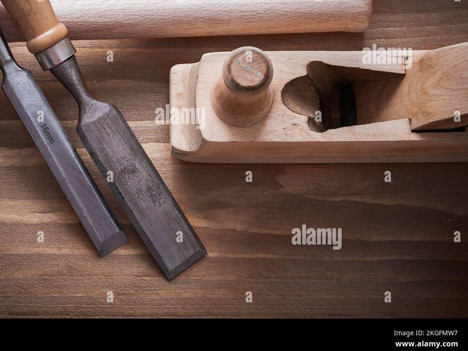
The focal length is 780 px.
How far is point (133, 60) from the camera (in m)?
0.42
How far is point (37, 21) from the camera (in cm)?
37.9
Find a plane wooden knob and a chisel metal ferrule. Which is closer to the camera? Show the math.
Plane wooden knob: at (244, 87), depth ≈ 34.5 cm
Chisel metal ferrule: at (55, 53), depth ≈ 38.8 cm
Depths: 34.5 < 38.8
Closer to the camera: plane wooden knob
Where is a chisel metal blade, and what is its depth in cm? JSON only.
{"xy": [52, 141], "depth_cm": 38.9}
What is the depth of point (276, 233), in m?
0.41
